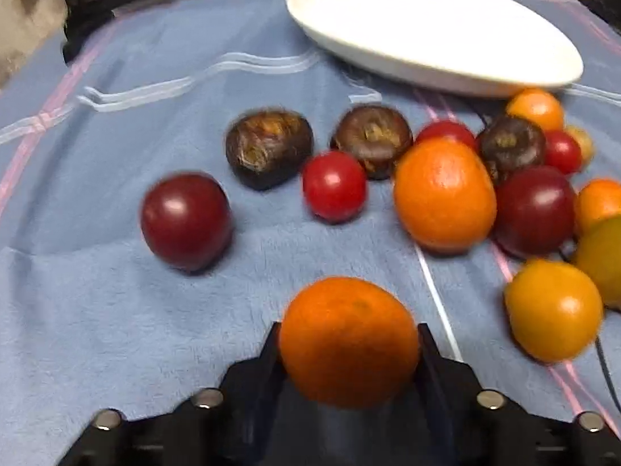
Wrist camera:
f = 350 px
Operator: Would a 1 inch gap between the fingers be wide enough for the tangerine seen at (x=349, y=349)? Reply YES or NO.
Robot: NO.
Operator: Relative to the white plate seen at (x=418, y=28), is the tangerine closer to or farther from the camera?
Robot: Closer.
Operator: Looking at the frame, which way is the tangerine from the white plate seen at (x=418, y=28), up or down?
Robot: Down.
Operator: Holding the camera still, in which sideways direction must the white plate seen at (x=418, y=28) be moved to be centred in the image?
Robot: Left.
